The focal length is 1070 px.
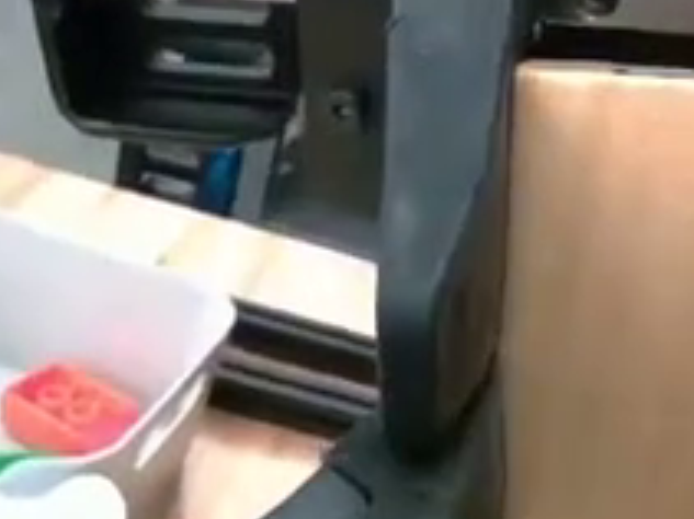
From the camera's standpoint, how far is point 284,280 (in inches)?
26.77

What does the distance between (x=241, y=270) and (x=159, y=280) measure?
0.17 m

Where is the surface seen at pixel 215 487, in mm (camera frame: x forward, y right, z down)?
(511, -57, 104)

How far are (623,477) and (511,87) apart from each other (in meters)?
0.04

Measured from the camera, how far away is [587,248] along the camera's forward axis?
90mm

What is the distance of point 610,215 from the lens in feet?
0.29

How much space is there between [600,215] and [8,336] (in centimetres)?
49.0

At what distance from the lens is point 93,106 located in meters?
0.17

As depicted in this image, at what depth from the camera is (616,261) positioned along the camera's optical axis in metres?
0.09

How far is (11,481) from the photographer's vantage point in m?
0.39

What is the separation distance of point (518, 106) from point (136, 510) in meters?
0.41

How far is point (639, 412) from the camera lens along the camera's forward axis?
0.09 metres

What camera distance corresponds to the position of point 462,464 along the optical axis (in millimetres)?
75

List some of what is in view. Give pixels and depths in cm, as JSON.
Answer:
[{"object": "pale wooden bar", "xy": [646, 290], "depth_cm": 9.0}]

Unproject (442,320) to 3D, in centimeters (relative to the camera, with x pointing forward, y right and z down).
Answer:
(8.0, 0.7, 0.4)
